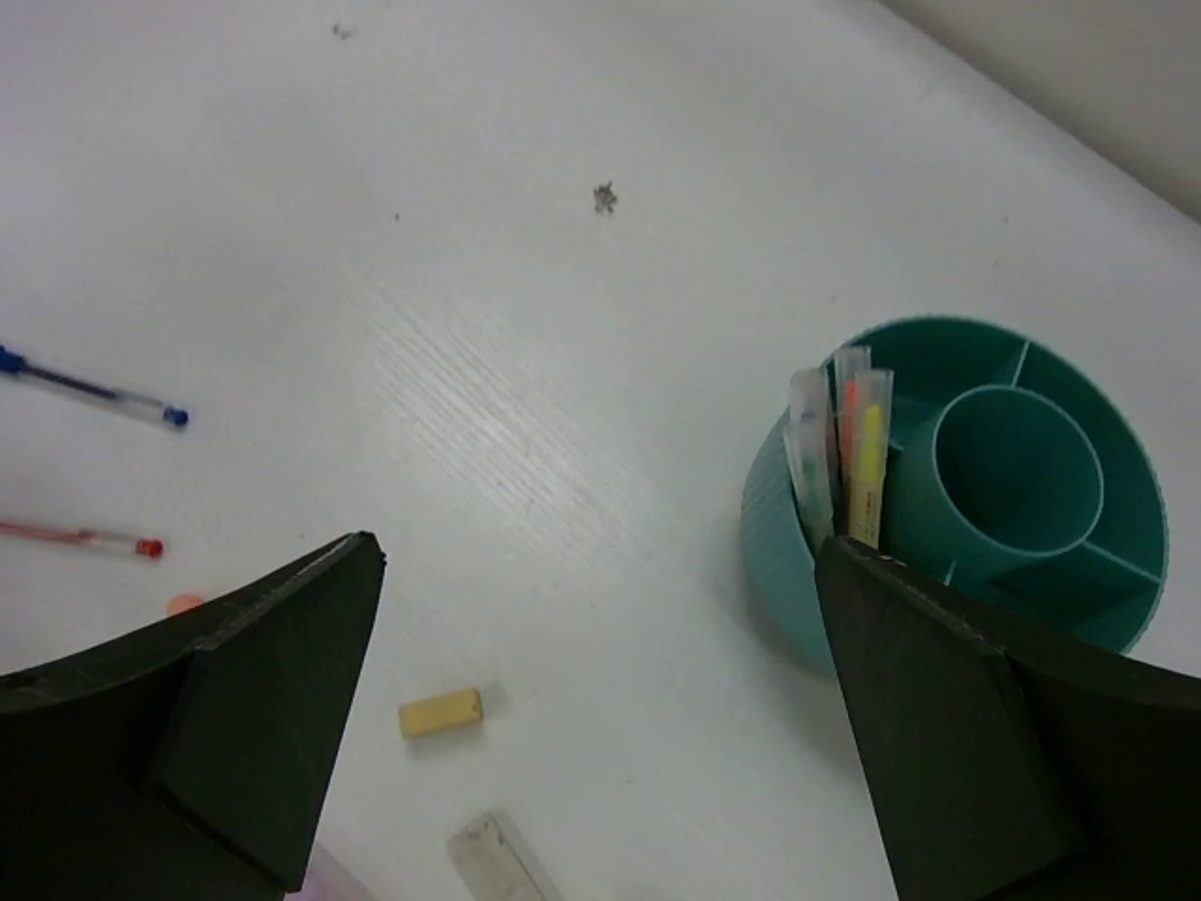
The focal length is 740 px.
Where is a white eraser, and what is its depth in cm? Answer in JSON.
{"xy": [498, 860], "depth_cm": 29.3}
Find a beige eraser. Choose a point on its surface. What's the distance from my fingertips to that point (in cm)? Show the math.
Where the fingertips would meet: at (594, 551), depth: about 14.9 cm
Beige eraser: at (441, 714), depth: about 29.7 cm
Forward = object depth - fingertip depth = 29.7 - 14.9 = 14.8 cm
Right of the fingertips: about -6.1 cm
Down from the fingertips: about 8.7 cm
Total distance = sqrt(forward^2 + right^2 + down^2) = sqrt(14.8^2 + (-6.1)^2 + 8.7^2) = 18.2 cm
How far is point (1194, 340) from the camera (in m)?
0.417
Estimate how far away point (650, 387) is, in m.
0.379
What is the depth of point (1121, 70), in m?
0.430
